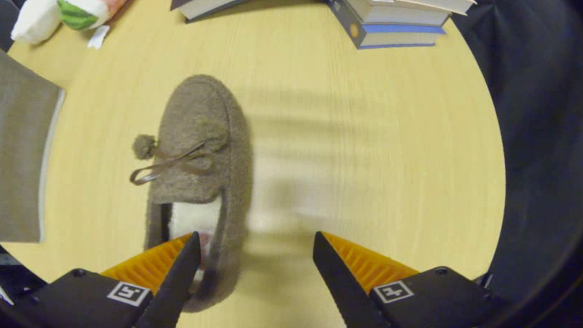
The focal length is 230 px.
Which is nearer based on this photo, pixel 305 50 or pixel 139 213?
pixel 139 213

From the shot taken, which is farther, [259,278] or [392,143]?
[392,143]

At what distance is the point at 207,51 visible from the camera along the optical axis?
0.243 m

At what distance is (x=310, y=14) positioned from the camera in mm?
266

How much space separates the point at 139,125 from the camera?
0.708 ft

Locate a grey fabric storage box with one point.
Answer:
[0,153]

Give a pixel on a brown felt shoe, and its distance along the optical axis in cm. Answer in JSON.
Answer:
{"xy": [202, 161], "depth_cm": 15.6}

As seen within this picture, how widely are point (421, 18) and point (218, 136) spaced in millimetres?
314

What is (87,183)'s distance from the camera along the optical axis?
197 millimetres

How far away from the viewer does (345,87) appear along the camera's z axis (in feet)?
0.808

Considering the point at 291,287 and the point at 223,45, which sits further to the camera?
the point at 223,45

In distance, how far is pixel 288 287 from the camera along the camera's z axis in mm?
194

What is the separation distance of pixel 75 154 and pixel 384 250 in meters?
0.381

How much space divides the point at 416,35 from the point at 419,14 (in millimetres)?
41

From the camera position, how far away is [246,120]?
225 millimetres

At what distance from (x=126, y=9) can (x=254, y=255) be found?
19.57 inches

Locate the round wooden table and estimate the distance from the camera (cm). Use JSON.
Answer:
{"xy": [372, 161], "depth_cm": 23.0}

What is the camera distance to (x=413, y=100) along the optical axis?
255 mm

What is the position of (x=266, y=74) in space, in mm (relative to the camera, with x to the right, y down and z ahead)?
(-26, -113, 241)

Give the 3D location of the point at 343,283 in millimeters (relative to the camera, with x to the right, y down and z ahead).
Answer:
(27, 67, 98)
